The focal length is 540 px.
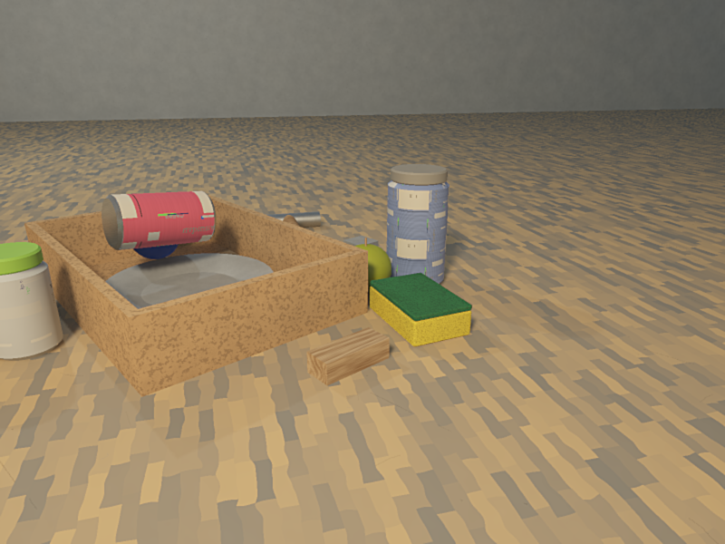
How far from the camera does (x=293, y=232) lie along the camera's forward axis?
0.680 meters

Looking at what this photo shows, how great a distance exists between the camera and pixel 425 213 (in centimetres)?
64.6

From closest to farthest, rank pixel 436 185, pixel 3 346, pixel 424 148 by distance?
pixel 3 346, pixel 436 185, pixel 424 148

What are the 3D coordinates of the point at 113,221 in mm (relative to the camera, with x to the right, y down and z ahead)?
(-288, -58, 623)

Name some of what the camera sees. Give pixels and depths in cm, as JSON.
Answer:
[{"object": "sponge", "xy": [420, 308], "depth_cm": 54.8}, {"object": "can", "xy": [158, 218], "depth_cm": 64.0}, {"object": "plate", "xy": [183, 276], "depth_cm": 70.7}, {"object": "jar", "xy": [418, 219], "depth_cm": 64.9}]

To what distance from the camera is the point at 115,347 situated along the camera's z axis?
489 mm

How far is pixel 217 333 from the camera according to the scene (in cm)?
49.3

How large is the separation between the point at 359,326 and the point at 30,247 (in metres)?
0.334

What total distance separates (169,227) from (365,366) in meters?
0.313

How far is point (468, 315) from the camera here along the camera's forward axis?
55.7cm

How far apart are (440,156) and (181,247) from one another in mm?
1116

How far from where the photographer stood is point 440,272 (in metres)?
0.689

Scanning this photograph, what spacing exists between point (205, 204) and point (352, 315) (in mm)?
243

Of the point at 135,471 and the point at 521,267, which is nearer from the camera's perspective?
the point at 135,471

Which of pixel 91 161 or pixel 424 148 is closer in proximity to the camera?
pixel 91 161

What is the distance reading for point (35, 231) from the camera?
0.662m

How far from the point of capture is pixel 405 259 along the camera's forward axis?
67.0 centimetres

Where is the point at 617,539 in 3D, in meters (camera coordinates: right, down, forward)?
(0.153, 0.160, 0.322)
